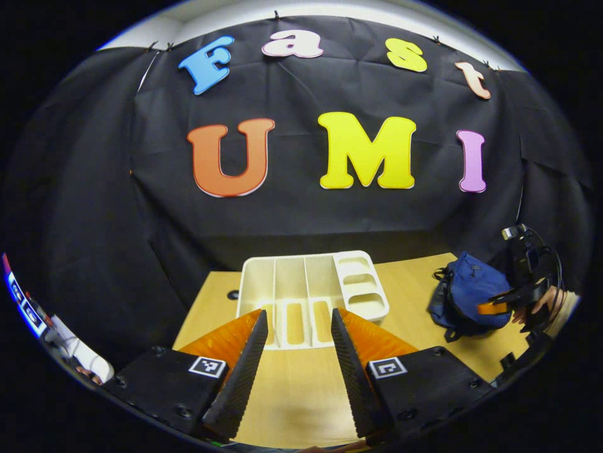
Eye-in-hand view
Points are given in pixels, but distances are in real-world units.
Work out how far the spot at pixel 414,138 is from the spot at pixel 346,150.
~262 mm
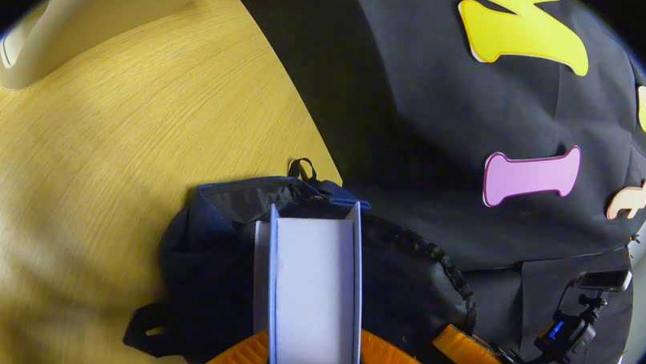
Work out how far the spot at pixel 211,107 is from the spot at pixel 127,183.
~149 mm
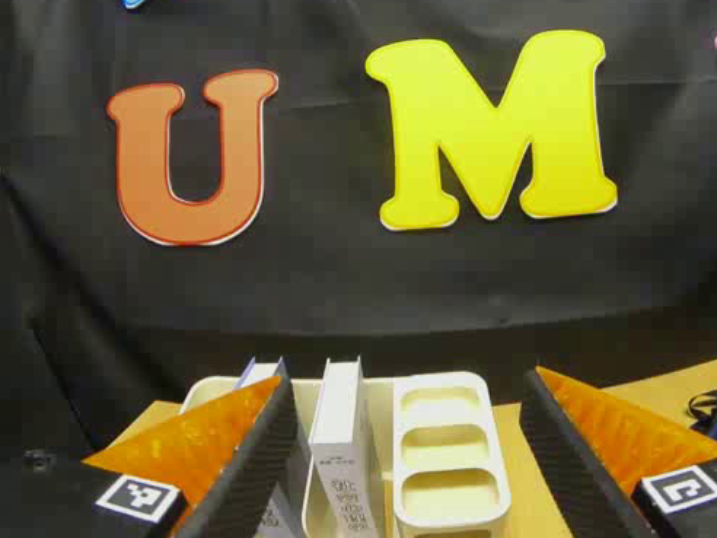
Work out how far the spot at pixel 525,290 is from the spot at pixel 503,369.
~140 mm
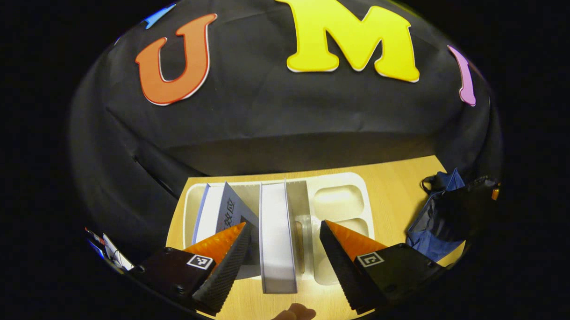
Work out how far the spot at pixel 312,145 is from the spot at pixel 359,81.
~222 mm
